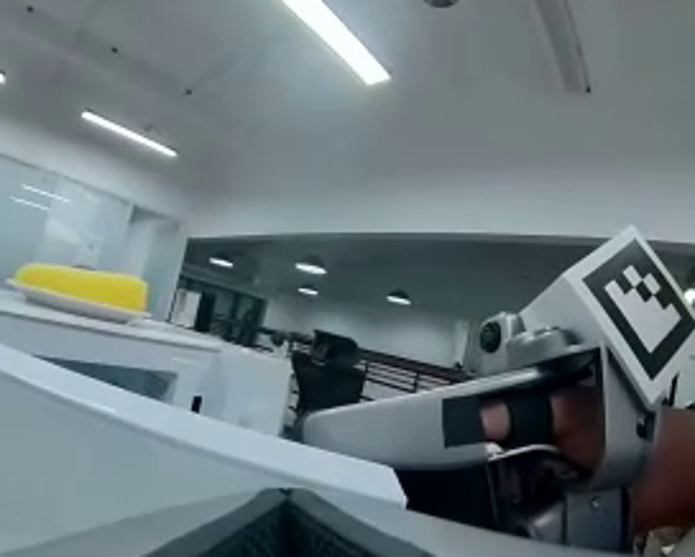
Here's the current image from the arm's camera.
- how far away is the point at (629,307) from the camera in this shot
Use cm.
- about 15.8 cm
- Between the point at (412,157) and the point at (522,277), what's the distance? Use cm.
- about 247.1 cm
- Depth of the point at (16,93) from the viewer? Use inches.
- about 146.1 in
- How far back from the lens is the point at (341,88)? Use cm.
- about 398.9 cm
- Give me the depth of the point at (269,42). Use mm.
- about 3479 mm
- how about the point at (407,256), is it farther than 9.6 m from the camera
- no
